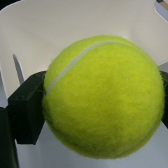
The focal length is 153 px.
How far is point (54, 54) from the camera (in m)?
0.32
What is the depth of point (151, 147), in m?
0.24
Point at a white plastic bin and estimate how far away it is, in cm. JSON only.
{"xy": [47, 29], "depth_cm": 27.1}
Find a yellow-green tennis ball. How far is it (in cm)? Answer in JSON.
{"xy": [103, 95], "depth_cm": 7.0}
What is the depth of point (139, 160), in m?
0.24
